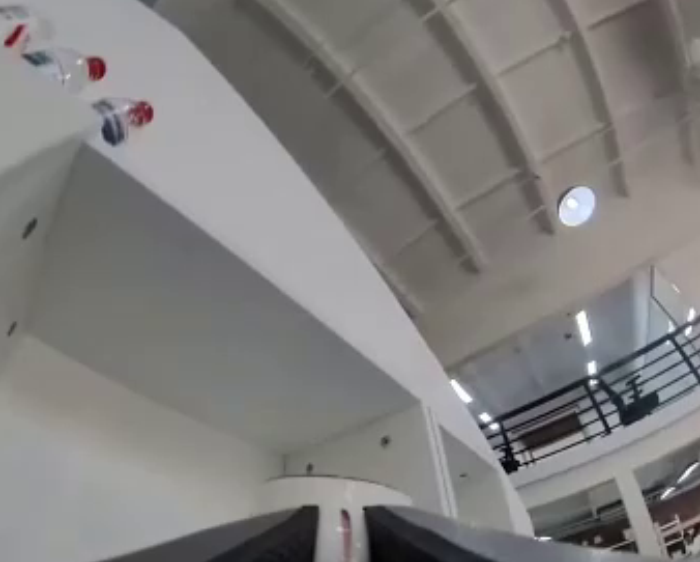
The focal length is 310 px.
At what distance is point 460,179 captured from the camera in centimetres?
503.6

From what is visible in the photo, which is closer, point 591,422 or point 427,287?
point 591,422

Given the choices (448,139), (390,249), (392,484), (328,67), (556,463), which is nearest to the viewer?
(392,484)

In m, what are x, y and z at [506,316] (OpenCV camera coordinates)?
(2.766, 0.534, 5.219)

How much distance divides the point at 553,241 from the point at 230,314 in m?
6.588

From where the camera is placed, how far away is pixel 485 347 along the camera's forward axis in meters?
5.124

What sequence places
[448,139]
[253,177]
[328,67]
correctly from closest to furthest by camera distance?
[253,177]
[328,67]
[448,139]

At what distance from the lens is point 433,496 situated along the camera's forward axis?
9.99 inches

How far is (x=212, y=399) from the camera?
0.324m

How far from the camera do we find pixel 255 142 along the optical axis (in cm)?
126.1

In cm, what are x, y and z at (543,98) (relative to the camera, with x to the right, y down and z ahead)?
(276.4, -278.7, 407.7)

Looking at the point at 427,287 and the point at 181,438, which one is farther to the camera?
the point at 427,287

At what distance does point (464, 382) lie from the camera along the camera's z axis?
5774 mm

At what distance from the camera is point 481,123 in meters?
4.501

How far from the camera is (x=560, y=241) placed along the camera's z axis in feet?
17.651

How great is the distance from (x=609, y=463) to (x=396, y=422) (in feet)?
13.282

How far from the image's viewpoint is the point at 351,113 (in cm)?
447.3

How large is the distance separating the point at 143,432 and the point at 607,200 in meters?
7.055

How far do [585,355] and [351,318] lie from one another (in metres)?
6.790

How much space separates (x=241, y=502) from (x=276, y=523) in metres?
0.342

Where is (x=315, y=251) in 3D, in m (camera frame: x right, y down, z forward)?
(-0.118, -0.102, 1.099)

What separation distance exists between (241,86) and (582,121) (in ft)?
16.472

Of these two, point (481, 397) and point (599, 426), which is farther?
point (481, 397)
